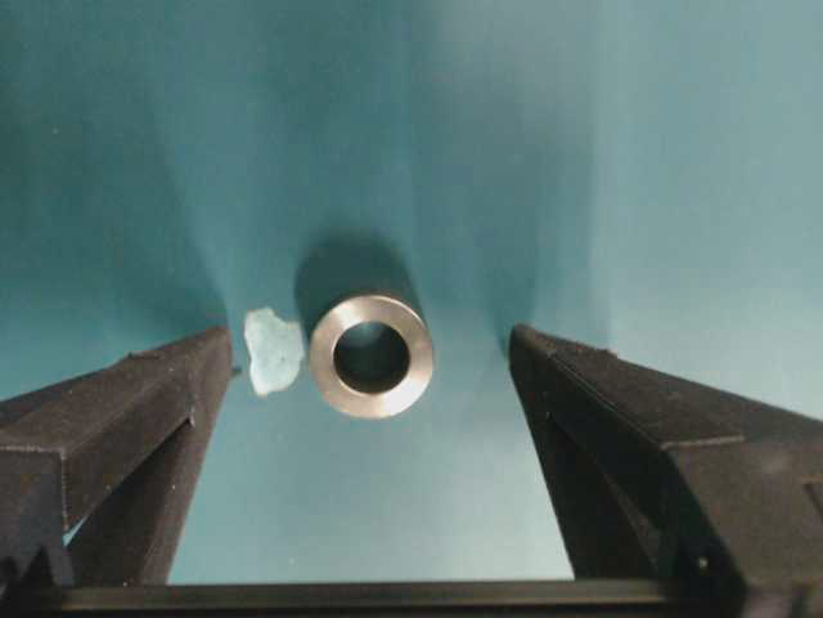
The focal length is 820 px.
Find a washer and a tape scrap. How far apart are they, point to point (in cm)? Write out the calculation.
Washer: at (370, 355), depth ~ 15.0 cm
Tape scrap: at (268, 349), depth ~ 14.9 cm
Difference across the image ~ 1.9 cm
Depth difference = 15.0 - 14.9 = 0.1 cm
Distance = sqrt(difference across the image**2 + depth difference**2) = sqrt(1.9**2 + 0.1**2) = 1.9 cm
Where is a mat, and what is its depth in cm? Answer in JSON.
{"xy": [617, 155], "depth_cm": 14.1}
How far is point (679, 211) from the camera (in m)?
0.143
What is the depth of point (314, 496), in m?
0.155
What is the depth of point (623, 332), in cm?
14.8
